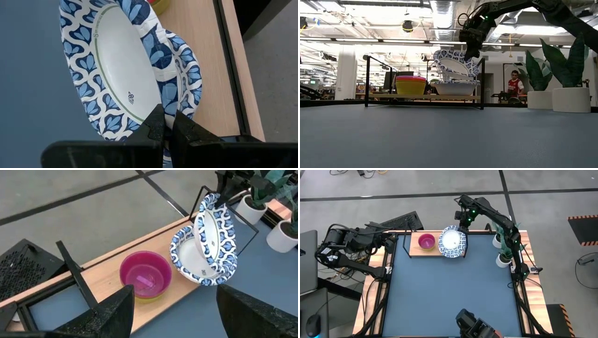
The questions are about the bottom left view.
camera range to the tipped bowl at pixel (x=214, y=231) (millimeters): 510
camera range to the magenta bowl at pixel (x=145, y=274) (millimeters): 467
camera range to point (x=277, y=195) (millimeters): 609
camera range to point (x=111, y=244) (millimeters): 1568
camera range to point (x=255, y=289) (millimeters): 583
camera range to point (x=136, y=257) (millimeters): 458
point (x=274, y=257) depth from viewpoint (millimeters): 675
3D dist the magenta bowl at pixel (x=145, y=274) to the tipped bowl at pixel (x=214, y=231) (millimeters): 219
